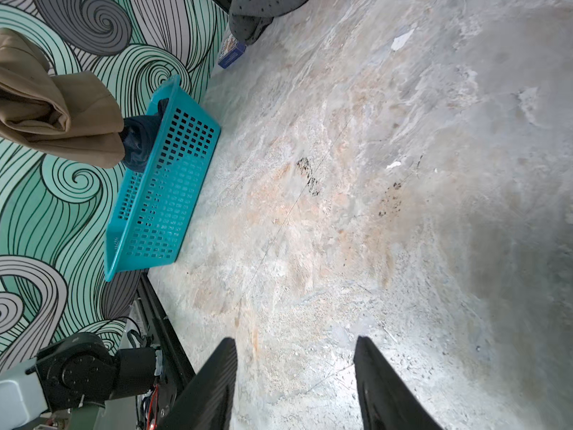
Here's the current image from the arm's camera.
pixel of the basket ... column 159, row 208
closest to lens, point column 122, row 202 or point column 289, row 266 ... point column 289, row 266
